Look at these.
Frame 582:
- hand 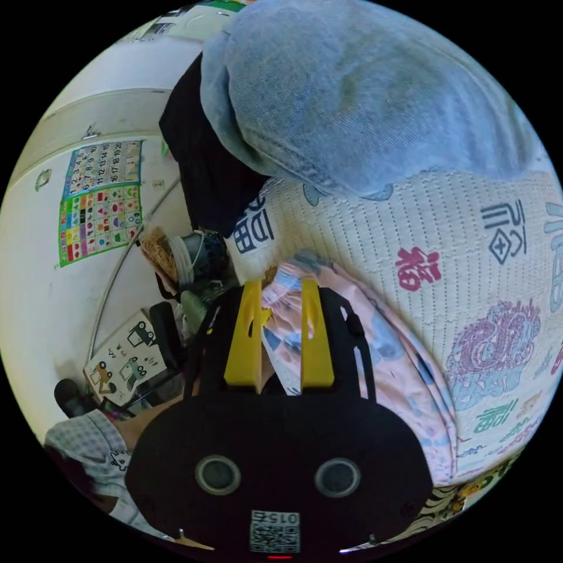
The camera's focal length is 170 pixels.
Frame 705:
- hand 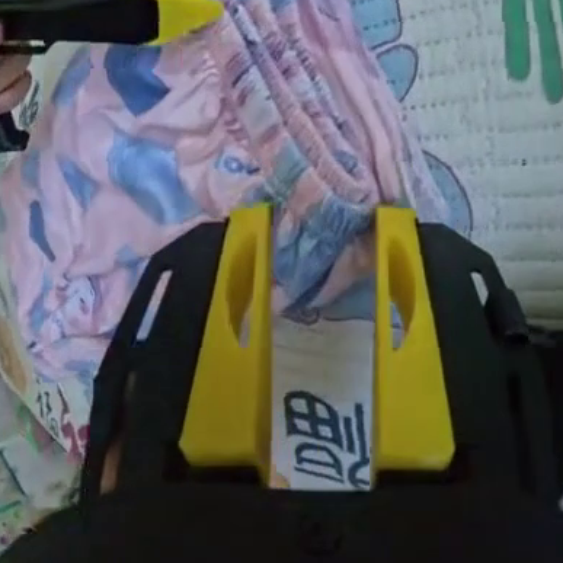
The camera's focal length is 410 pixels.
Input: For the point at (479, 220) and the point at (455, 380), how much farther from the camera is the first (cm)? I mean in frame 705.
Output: 6.7 cm
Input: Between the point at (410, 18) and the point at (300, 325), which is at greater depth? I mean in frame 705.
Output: the point at (300, 325)
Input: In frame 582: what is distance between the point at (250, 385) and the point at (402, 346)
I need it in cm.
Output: 16.5 cm
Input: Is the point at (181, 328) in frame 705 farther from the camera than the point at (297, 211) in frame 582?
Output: no
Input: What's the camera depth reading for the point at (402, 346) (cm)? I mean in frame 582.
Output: 14.4 cm
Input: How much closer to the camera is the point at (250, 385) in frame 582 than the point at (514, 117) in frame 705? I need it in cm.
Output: 6.0 cm
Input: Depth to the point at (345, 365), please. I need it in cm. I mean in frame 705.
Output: 19.6 cm
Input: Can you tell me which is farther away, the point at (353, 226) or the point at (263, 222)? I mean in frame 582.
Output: the point at (263, 222)
